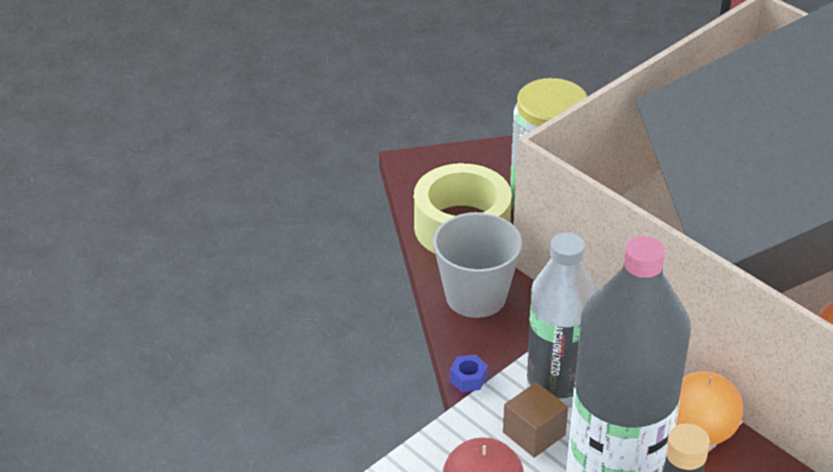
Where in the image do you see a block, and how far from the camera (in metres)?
[534,419], 1.328 metres

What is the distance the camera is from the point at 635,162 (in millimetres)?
1616

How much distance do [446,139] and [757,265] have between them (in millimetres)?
1649

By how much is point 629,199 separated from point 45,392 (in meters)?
1.232

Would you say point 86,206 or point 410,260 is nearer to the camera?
point 410,260

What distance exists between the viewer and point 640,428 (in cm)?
117.3

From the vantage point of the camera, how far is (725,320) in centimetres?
132.9

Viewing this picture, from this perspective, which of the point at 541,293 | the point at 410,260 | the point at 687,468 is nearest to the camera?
the point at 687,468

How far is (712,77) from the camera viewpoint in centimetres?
147.2

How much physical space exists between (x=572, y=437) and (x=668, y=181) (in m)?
0.321

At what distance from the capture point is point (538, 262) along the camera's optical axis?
151.0 cm

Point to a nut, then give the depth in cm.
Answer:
(471, 367), 142.7 cm

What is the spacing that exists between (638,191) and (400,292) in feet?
3.391

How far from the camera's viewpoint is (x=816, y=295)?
1506mm

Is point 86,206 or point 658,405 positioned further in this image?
point 86,206

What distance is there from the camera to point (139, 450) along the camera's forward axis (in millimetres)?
2343

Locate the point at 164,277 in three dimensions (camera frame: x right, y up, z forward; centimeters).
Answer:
(-46.5, -7.7, 265.4)

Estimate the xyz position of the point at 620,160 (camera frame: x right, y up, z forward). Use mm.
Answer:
(226, 83, 1591)

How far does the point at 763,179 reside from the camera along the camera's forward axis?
4.508ft
